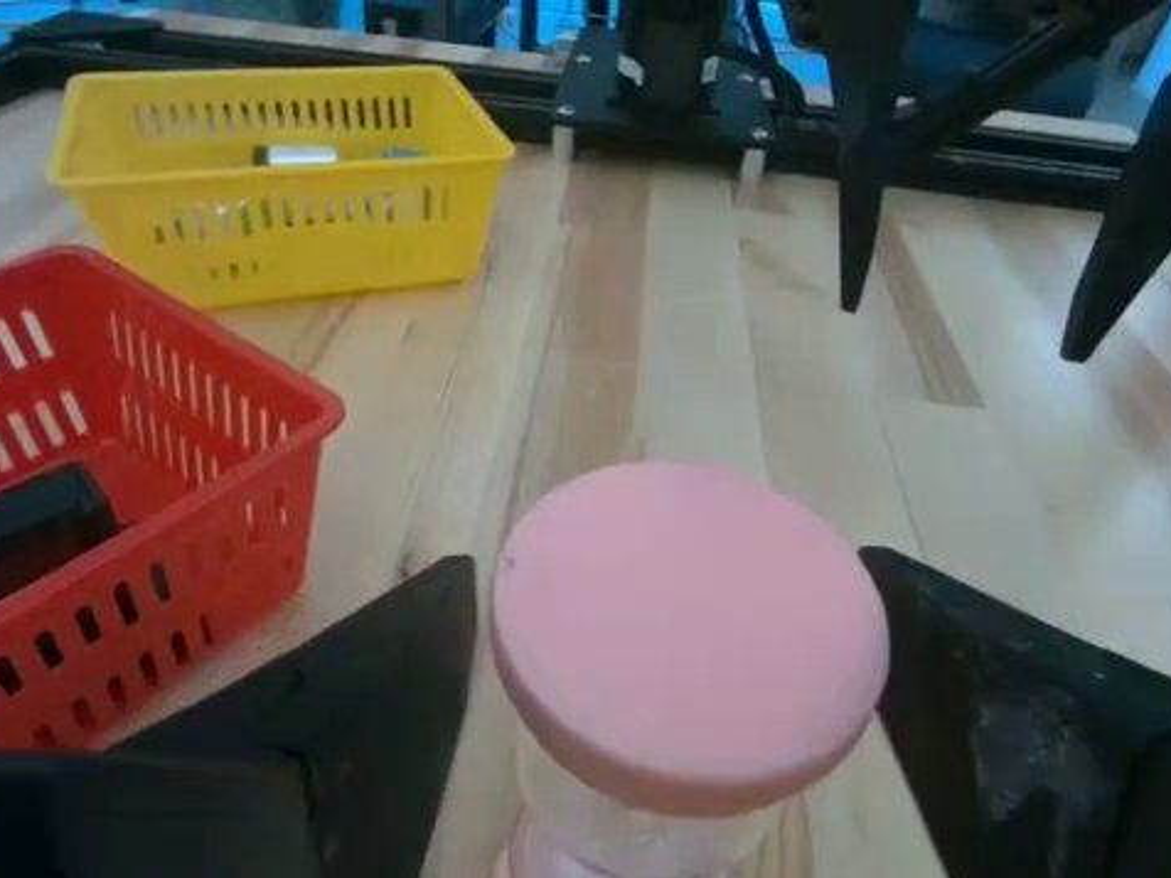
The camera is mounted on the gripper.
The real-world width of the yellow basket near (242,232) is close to 13.9 centimeters.
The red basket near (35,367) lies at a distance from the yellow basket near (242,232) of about 8.8 centimeters.
